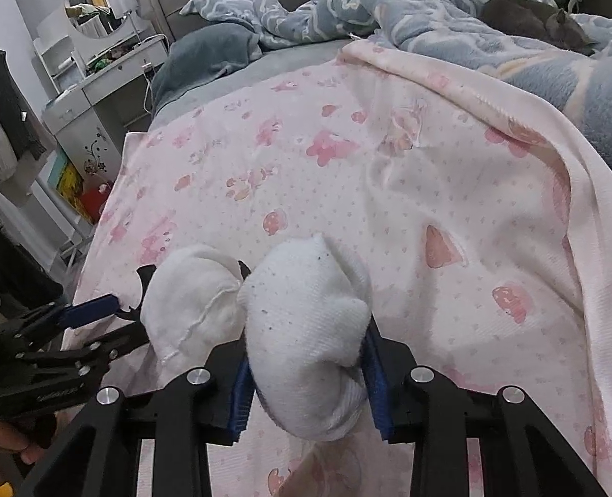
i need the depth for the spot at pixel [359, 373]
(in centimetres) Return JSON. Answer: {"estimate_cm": 9.8}
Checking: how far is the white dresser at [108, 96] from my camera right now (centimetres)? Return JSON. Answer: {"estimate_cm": 132.0}
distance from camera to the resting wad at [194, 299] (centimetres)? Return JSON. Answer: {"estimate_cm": 15.7}
